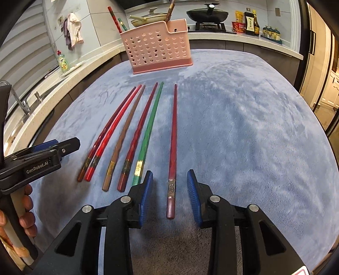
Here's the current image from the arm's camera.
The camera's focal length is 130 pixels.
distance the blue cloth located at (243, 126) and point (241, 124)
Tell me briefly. Close to 0.5 cm.
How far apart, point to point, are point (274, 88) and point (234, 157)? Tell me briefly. Roughly 21.9 cm.
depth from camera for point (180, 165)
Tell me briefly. That's 14.2 cm.
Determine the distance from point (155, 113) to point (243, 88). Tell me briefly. It comes to 17.5 cm.
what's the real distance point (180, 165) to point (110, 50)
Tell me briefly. Roughly 93.8 cm.
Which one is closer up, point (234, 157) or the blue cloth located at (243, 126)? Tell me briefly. Point (234, 157) is nearer.
